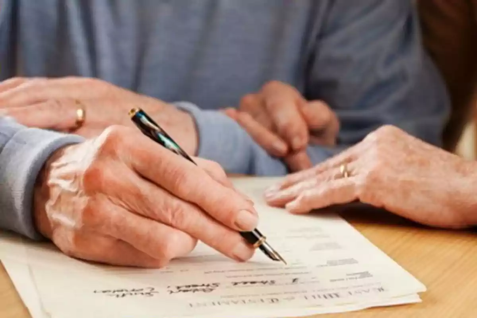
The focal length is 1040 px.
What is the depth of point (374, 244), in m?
0.65
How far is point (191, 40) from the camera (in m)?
0.93
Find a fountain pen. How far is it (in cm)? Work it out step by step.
Pixel: (175, 148)
Endpoints: (133, 108), (284, 262)
Span in pixels = sqrt((284 - 133)**2 + (262 - 108)**2) = 216 px
Real span ~ 12.7 cm
Distance from the camera = focal length * real span / span in pixels = 1040 * 12.7 / 216 = 61.1 cm
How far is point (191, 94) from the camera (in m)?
0.95
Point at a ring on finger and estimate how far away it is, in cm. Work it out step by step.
Pixel: (79, 114)
Endpoints: (79, 101), (79, 128)
Span in pixels = 128 - 101 = 27 px
Real span ~ 1.9 cm
Distance from the camera = focal length * real span / span in pixels = 1040 * 1.9 / 27 = 73.2 cm
